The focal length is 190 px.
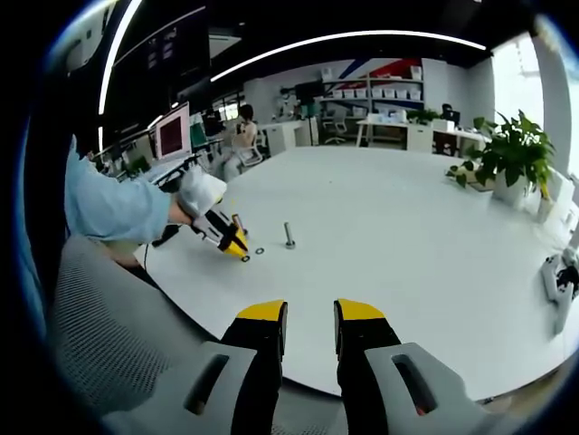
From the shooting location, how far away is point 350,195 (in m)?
0.57

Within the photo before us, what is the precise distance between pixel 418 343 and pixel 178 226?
713mm

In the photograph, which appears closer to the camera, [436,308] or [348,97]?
[436,308]

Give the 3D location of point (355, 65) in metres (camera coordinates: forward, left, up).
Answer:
(4.371, -1.646, 4.653)

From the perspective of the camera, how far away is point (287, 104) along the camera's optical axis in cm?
501.7

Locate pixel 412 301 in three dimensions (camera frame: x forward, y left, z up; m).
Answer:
(0.244, -0.175, -0.135)

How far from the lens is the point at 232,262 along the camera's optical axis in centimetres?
38.4

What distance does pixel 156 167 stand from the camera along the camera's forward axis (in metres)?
0.76

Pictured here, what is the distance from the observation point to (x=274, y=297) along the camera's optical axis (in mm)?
297

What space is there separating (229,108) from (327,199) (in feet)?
21.79

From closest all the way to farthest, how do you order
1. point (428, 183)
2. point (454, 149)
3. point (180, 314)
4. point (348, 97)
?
point (180, 314)
point (428, 183)
point (454, 149)
point (348, 97)

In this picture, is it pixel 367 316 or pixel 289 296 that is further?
pixel 289 296

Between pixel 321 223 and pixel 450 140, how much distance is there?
13.872ft

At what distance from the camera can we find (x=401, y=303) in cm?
24.8

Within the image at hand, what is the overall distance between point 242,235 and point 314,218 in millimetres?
187

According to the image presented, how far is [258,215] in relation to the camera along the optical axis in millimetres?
546

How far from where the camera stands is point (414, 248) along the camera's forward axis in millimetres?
341

